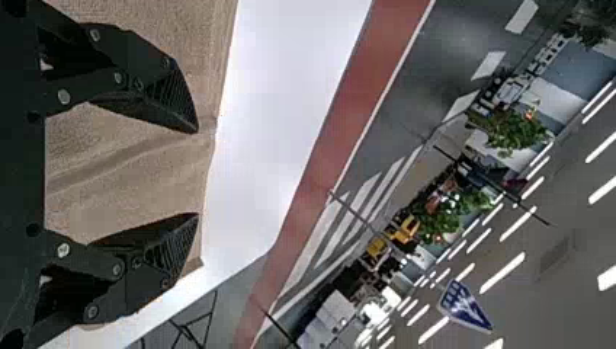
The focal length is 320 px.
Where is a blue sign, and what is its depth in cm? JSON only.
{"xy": [458, 306], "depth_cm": 276.9}
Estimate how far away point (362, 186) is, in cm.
457.8
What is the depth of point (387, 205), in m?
7.214
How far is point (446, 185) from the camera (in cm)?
1108.6
